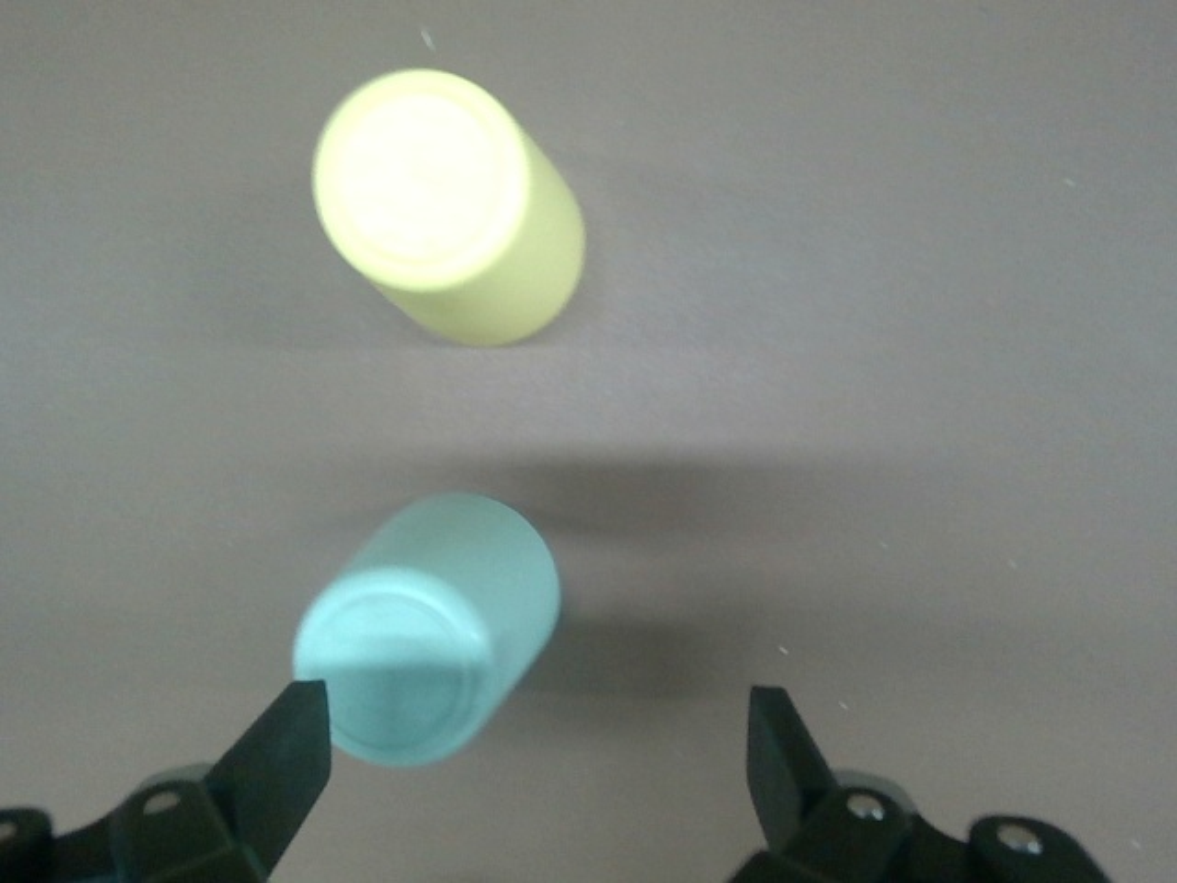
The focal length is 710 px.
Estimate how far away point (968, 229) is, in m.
0.257
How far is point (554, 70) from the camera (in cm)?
25.8
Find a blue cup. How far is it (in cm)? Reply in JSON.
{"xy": [434, 620], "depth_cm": 18.5}
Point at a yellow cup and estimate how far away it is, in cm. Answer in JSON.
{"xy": [444, 203], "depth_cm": 18.1}
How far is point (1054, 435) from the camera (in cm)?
26.1
